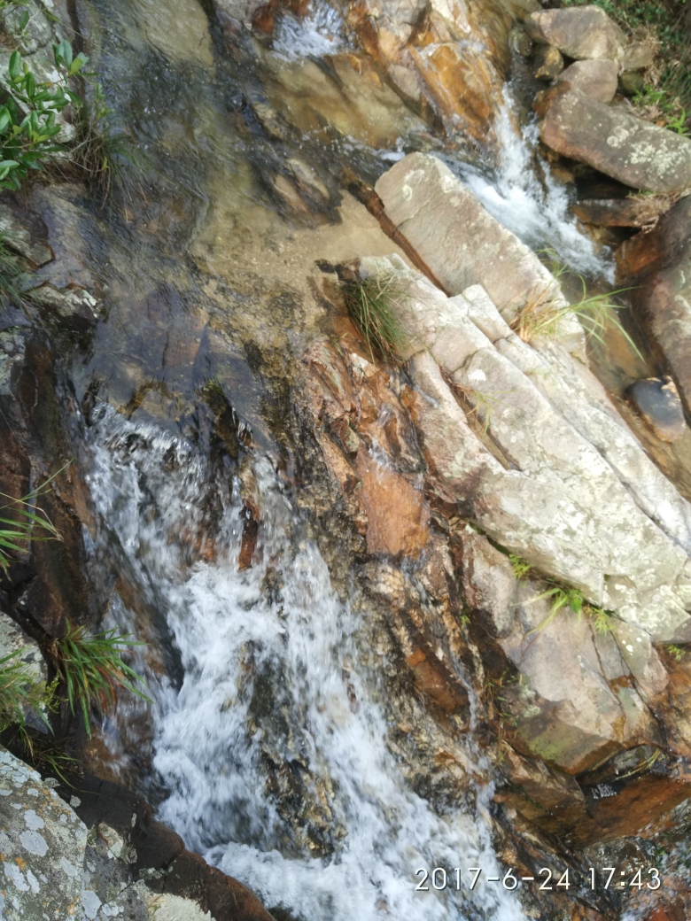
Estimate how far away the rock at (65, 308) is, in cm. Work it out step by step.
Edge pixels: (43, 283), (95, 323)
Physical size ≈ 34.1 cm
Apparent size = √((95 - 43)² + (323 - 283)²) = 66 px
Focal length ≈ 600 px
Depth = focal length × physical size / apparent size = 600 × 34.1 / 66 = 310.0 cm
